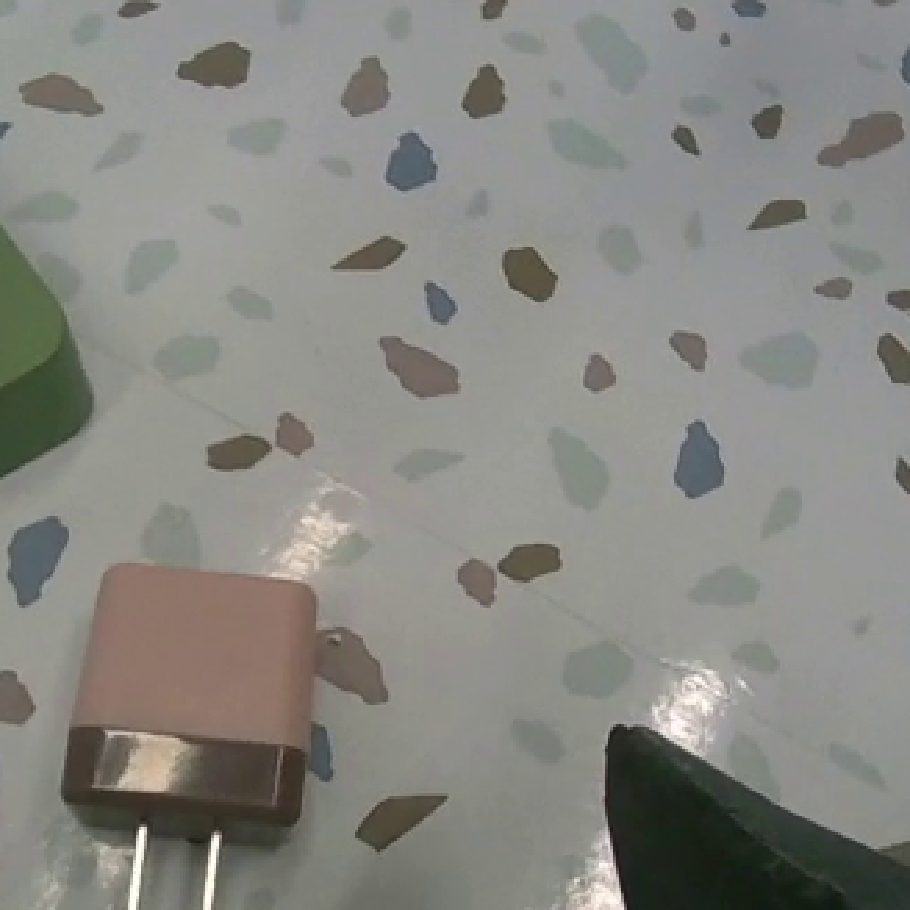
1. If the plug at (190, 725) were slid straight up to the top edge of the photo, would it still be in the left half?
Yes.
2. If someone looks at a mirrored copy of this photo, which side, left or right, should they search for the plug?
Right.
